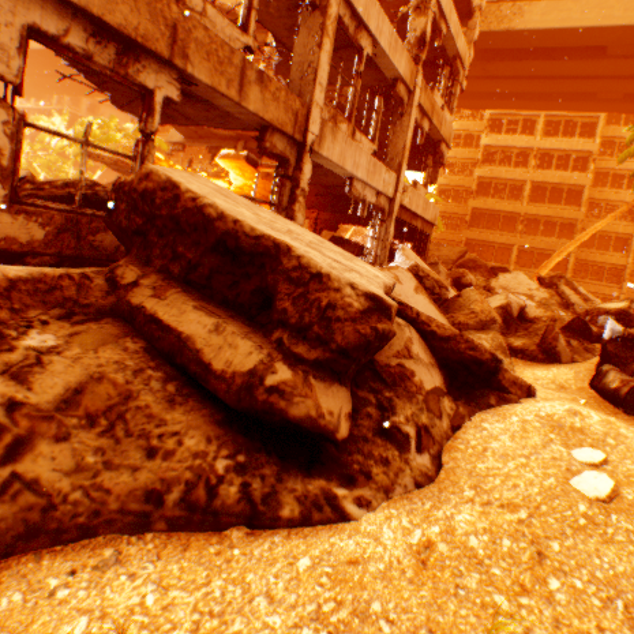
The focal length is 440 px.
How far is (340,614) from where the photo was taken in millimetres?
2220

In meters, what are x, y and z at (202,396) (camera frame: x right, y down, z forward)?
(-0.83, 0.58, 3.41)

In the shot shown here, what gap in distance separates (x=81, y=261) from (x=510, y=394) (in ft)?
18.3

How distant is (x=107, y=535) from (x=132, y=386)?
94 cm

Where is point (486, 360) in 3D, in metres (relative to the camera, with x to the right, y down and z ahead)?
(1.89, 0.48, 4.68)

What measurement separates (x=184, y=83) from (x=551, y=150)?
133 feet

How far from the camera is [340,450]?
3417 millimetres

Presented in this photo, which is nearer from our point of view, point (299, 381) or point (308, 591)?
point (308, 591)

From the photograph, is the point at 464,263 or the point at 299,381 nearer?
the point at 299,381

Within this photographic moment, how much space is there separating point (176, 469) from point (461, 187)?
1912 inches

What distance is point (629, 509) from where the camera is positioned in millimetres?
3010

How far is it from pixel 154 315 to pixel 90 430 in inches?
39.9

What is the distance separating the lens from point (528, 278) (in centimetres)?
1321

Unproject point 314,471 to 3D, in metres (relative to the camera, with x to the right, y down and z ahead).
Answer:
(0.00, 1.09, 3.20)

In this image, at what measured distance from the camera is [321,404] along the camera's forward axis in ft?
10.2

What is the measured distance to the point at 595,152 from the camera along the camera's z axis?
3510 centimetres

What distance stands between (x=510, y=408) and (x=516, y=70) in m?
30.3

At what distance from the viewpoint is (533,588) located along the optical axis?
2.40 m

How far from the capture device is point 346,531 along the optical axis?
9.11 feet

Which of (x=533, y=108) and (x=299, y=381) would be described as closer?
(x=299, y=381)

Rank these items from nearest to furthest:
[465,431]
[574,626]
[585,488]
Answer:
[574,626], [585,488], [465,431]

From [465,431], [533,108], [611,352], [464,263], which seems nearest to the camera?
[465,431]

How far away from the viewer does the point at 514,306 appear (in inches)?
432
